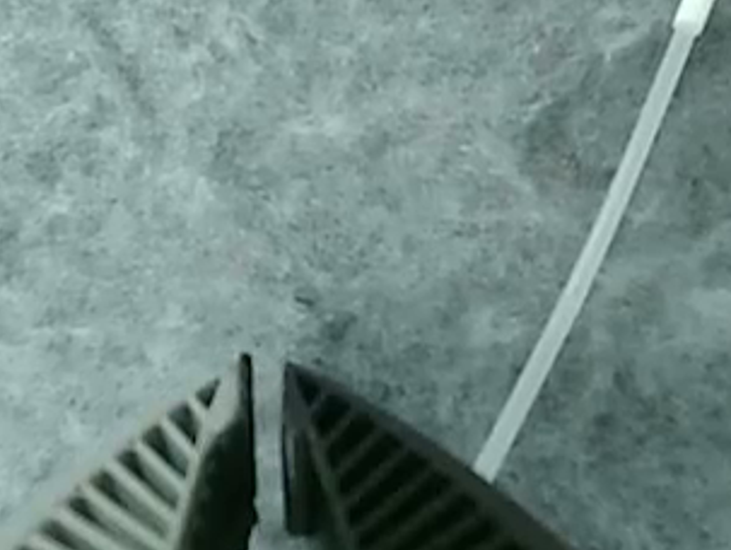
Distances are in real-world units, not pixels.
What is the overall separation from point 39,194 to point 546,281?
7.2 cm

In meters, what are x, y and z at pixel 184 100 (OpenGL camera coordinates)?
(-0.026, 0.025, -0.156)

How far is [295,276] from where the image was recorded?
0.150m

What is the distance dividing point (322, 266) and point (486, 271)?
0.023m

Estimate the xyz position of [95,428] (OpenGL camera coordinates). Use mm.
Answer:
(-37, -21, -148)

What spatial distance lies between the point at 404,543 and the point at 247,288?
2.21 inches

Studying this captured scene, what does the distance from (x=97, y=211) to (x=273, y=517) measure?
0.163 ft

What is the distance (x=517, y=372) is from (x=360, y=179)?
0.034 metres

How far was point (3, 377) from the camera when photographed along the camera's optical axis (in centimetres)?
15.0

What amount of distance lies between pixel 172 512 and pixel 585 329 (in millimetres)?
65

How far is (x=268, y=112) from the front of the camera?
0.508ft

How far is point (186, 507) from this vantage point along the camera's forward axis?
0.106 meters

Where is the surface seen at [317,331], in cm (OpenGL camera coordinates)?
(-0.7, -0.8, -14.8)

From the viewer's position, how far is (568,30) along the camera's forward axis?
15.4cm

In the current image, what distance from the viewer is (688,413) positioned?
14.3cm

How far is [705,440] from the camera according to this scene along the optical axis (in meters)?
0.142

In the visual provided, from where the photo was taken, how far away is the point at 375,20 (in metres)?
0.156

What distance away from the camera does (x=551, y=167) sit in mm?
150
